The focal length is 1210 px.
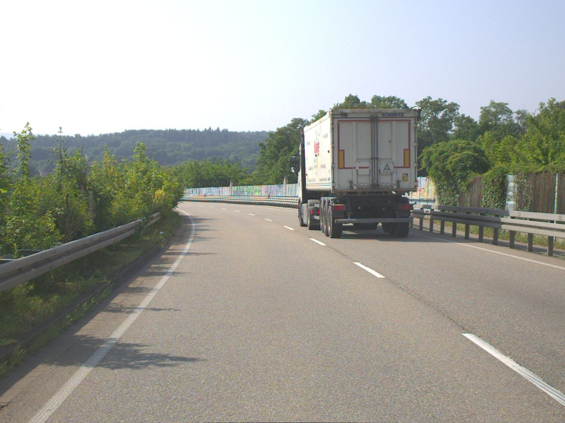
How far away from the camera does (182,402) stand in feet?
28.8

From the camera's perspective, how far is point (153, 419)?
26.7 feet

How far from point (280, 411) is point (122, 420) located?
109cm

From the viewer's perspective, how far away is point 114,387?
31.0 ft

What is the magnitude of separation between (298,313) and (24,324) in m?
3.82

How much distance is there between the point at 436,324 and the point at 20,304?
4723 mm

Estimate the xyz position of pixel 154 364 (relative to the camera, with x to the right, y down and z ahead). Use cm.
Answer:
(-112, 133, 1058)

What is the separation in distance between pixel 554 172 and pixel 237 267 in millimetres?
20066

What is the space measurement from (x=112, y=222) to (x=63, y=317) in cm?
973

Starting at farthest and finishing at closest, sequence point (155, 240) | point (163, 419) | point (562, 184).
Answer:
1. point (562, 184)
2. point (155, 240)
3. point (163, 419)

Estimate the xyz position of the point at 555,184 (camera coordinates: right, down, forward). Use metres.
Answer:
(9.03, -0.88, 40.06)

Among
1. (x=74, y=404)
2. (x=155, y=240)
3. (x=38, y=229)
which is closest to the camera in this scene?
(x=74, y=404)

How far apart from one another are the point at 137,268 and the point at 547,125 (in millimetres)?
26787

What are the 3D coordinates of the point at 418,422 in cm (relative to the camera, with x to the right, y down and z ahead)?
(90, 139, 799)

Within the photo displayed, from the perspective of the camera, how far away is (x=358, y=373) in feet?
33.3

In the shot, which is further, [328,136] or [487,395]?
[328,136]

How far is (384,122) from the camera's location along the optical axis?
34571 millimetres

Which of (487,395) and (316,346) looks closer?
(487,395)

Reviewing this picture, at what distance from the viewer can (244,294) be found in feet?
57.0

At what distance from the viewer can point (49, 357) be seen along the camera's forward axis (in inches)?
439

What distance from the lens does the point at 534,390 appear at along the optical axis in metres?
9.21

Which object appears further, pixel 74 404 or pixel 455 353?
pixel 455 353

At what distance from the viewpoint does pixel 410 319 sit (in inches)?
550
